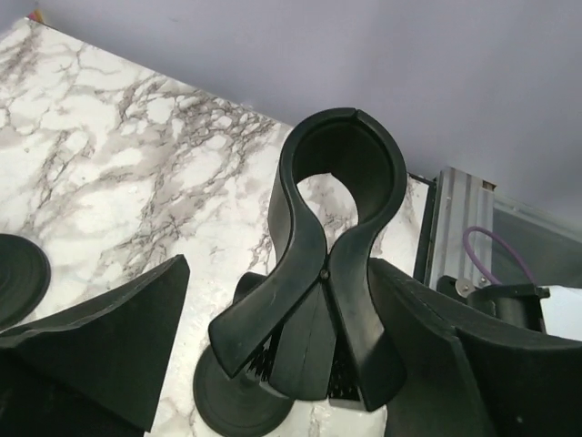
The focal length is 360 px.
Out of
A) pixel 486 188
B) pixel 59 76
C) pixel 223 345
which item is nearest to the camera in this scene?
pixel 223 345

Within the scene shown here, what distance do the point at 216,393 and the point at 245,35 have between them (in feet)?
1.569

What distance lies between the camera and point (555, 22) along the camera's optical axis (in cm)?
39.3

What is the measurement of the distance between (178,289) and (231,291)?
0.294m

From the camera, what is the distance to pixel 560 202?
22.83 inches

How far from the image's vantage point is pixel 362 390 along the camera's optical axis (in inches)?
3.67

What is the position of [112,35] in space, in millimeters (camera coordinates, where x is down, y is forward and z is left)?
(-315, 591, 304)

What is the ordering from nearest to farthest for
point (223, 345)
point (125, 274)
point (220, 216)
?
point (223, 345) < point (125, 274) < point (220, 216)

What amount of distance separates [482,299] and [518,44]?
12.15 inches

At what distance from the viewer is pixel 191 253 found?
0.438 m

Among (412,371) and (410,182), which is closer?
(412,371)

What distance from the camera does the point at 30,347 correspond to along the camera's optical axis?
60 mm

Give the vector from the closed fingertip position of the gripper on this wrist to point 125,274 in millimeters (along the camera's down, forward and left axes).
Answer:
(41, 260, 188)

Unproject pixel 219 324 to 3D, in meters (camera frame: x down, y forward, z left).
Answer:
(0.026, 0.092, 0.019)

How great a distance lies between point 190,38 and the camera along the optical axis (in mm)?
555

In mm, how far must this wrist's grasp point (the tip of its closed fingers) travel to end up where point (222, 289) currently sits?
291

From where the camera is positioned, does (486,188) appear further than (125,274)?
Yes

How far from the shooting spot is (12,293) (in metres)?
0.361

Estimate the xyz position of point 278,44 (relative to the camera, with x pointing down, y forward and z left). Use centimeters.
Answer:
(-26.0, 51.6, 2.1)

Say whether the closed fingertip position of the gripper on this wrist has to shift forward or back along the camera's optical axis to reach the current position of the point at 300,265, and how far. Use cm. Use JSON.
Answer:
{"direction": "back", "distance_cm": 4.6}

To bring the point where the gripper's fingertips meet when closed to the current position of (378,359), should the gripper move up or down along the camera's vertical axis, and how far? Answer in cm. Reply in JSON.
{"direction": "down", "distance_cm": 1.9}

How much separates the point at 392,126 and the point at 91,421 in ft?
1.854

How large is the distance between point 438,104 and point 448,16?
0.121 meters

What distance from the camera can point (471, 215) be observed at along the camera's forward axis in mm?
561

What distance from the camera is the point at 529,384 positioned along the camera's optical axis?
5.2 cm

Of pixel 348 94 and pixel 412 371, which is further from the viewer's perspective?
pixel 348 94

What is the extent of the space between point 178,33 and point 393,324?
1.942 ft
